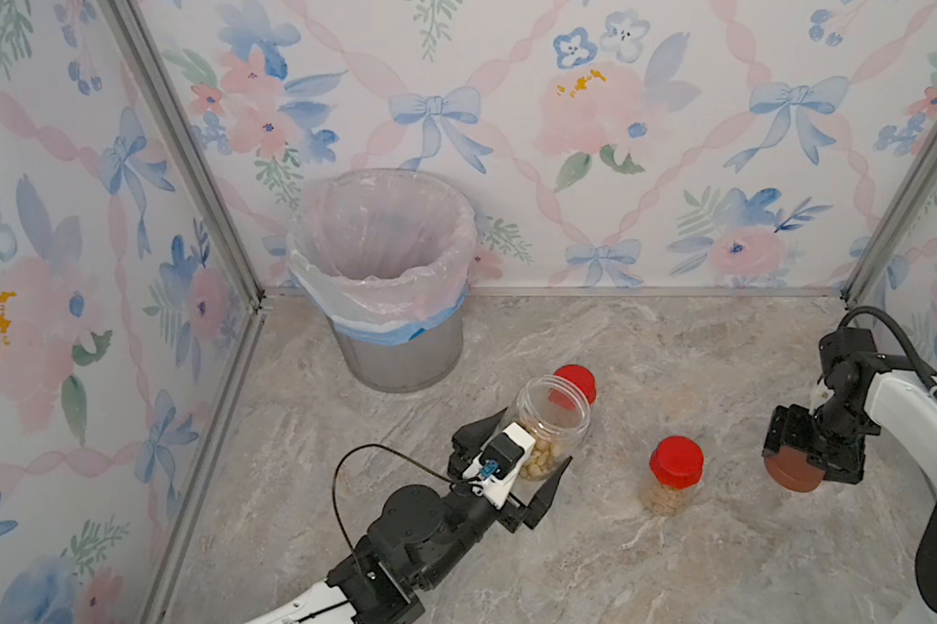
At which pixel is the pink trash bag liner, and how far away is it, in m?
(386, 255), 1.069 m
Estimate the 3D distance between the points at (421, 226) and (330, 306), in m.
0.217
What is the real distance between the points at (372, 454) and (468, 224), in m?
0.393
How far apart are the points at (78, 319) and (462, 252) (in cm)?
48.7
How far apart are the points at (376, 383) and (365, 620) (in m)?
0.553
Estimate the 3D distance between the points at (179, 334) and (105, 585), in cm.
38.7
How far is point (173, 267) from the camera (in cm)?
100.1
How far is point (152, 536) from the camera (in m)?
0.949
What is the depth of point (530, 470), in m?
0.693
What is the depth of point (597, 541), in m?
0.919
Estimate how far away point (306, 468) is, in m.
0.999
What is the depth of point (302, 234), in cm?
94.5
